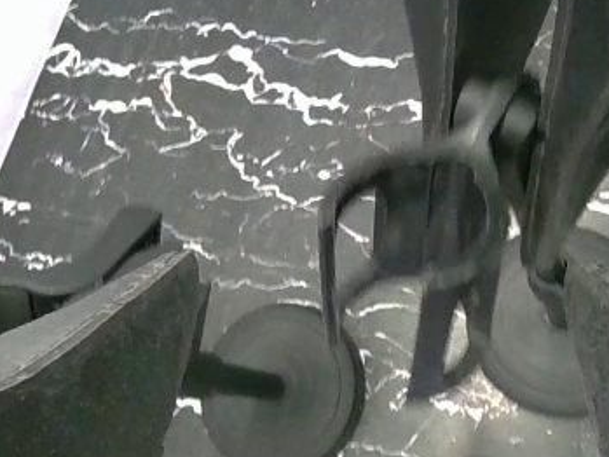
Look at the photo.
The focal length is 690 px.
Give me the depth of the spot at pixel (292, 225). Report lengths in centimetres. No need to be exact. Approximately 49 cm.
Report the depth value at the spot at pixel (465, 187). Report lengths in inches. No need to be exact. Looks like 6 in.
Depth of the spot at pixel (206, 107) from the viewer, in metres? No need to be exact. 0.54 m or so.
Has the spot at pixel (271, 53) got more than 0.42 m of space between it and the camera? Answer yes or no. Yes.
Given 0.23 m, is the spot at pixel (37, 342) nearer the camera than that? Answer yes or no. Yes.
